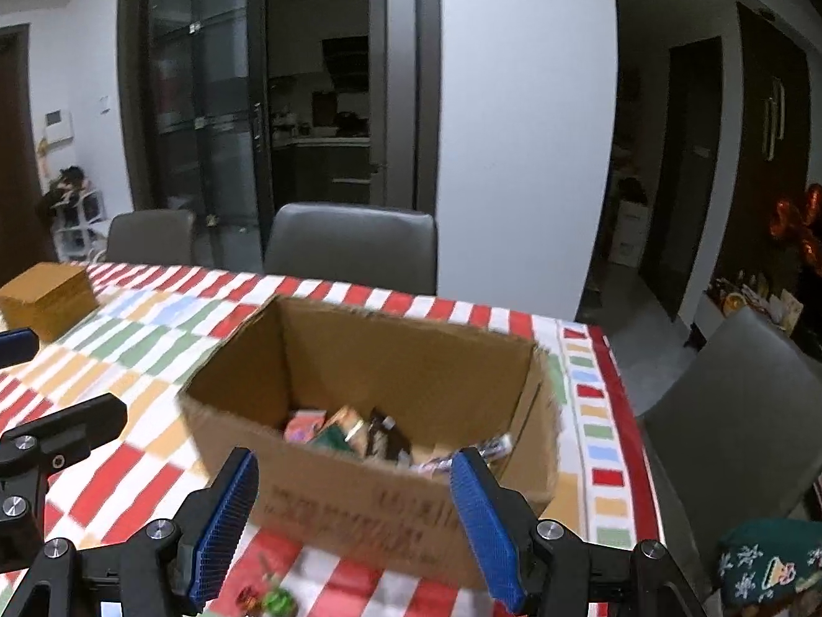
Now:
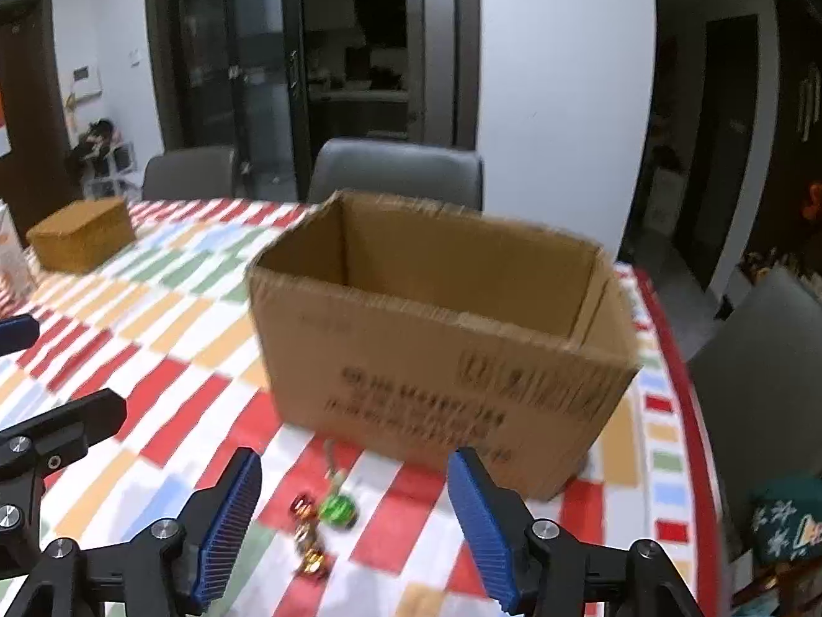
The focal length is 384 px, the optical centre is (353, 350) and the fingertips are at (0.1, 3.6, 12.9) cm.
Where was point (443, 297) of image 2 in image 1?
[381, 395]
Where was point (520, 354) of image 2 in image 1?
[428, 491]
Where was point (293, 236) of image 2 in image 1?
[226, 349]
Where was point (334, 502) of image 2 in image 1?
[275, 596]
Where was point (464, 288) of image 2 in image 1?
[401, 386]
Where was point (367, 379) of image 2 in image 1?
[295, 497]
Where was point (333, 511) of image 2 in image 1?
[275, 604]
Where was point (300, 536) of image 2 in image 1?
out of view
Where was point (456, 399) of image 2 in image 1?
[377, 518]
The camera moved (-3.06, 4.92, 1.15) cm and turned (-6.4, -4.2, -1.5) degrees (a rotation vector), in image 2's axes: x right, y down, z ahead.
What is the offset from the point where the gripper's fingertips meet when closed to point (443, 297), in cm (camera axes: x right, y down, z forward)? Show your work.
Same point in image 1: (381, 395)
Lens distortion: small
With the camera's turn undone = (381, 395) rotated by (6.4, 4.2, 1.5) degrees = (409, 353)
Shift in y = 353 - 297 = 56 px
Pixels from centre = 353 - 350 = 3 px
Depth = (focal length * move down - pixels from centre * move ahead) / shift = (384 * 4.92 - 3 * 1.15) / 56 = (1889.28 - 3.45) / 56 = 1885.83 / 56 = 33.7 cm
Right of the camera: about 8.1 cm
Down from the camera: about -4.9 cm
From the fingertips = (right, down, depth) - fingertips = (8.1, -4.9, 33.7) - (0.1, 3.6, 12.9) = (8.0, -8.5, 20.8) cm
Is that point where the fingertips would close? no
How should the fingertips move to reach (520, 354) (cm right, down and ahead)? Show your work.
Same point in image 1: (428, 491)
Lens distortion: too large to triangulate
Estimated depth: about 17.1 cm
Right of the camera: about 7.9 cm
Down from the camera: about 0.2 cm
From the fingertips = (right, down, depth) - fingertips = (7.9, 0.2, 17.1) - (0.1, 3.6, 12.9) = (7.8, -3.4, 4.2) cm
Is that point where the fingertips would close? no
